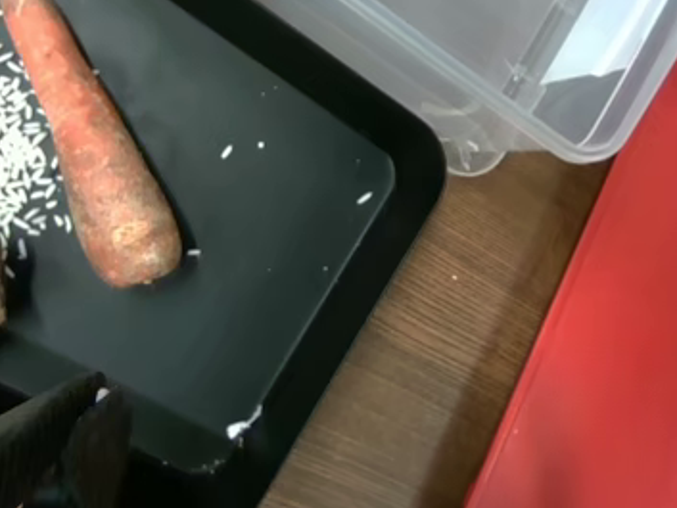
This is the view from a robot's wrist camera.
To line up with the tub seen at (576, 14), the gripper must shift right.
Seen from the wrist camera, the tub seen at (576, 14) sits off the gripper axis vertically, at 11 millimeters up.
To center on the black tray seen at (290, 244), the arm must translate left.
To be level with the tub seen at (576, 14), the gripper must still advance 253 millimeters.
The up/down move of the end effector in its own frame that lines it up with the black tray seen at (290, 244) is 76 millimeters down.
